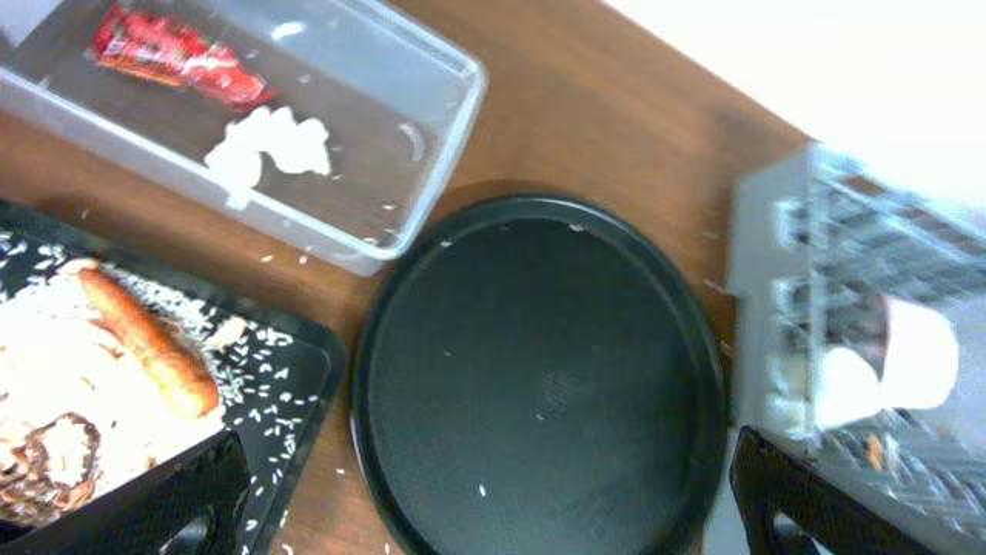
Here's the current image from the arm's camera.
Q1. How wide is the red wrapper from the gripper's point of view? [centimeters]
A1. 5.0cm

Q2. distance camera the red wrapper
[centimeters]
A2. 39.1cm

